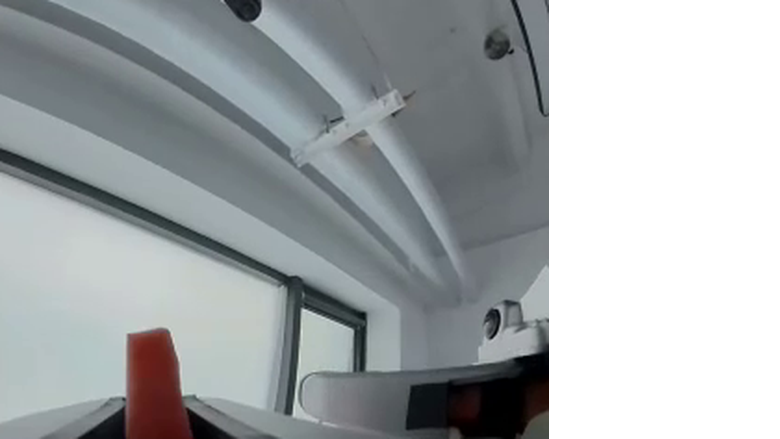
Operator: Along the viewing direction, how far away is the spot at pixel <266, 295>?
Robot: About 150.9cm.
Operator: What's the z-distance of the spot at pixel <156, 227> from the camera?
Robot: About 105.9cm.
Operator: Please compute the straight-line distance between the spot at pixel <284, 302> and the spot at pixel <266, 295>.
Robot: About 12.3cm.
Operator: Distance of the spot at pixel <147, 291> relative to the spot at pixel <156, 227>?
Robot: About 26.9cm.
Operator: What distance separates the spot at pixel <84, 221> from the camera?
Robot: About 87.1cm.
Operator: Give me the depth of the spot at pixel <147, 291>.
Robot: About 98.4cm.
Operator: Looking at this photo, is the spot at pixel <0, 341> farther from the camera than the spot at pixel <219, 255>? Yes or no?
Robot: No.
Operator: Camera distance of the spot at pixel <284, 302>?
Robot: About 155.8cm.
